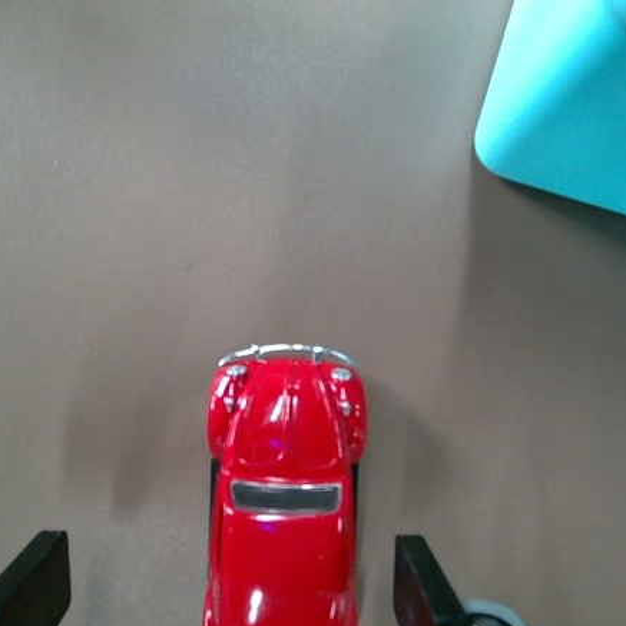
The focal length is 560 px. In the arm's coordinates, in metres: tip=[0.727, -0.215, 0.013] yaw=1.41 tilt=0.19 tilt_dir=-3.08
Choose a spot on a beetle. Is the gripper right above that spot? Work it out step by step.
Beetle: at (284, 525)
Going straight down, the gripper lands at: (236, 547)
Offset right in the picture ≈ 0.015 m
Offset up in the picture ≈ 0.010 m
Picture right, in the arm's axes = (cos(yaw), sin(yaw)) = (cos(1.41), sin(1.41)) = (0.160, 0.987)
Picture up, in the arm's axes = (-sin(yaw), cos(yaw)) = (-0.987, 0.160)
Move = offset right × picture right + offset up × picture up = 0.015 × (0.160, 0.987) + 0.010 × (-0.987, 0.160) = (-0.007, 0.016) m
Goal = tip + move = (0.727, -0.215) + (-0.007, 0.016) = (0.720, -0.199) m
Distance to move = √((-0.007)² + 0.016²) = 0.017 m
Lined up (within 0.02 m)? 0.017 < 0.02, so yes
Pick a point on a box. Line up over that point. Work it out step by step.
Box: at (619, 108)
Going straight down, the gripper lands at: (236, 547)
Offset right in the picture ≈ 0.089 m
Offset up in the picture ≈ 0.108 m
Picture right, in the arm's axes = (cos(yaw), sin(yaw)) = (cos(1.41), sin(1.41)) = (0.160, 0.987)
Picture up, in the arm's axes = (-sin(yaw), cos(yaw)) = (-0.987, 0.160)
Move = offset right × picture right + offset up × picture up = 0.089 × (0.160, 0.987) + 0.108 × (-0.987, 0.160) = (-0.092, 0.105) m
Goal = tip + move = (0.727, -0.215) + (-0.092, 0.105) = (0.635, -0.110) m
Distance to move = √((-0.092)² + 0.105²) = 0.140 m
Lined up already (within 0.02 m)? 0.140 ≥ 0.02, so no
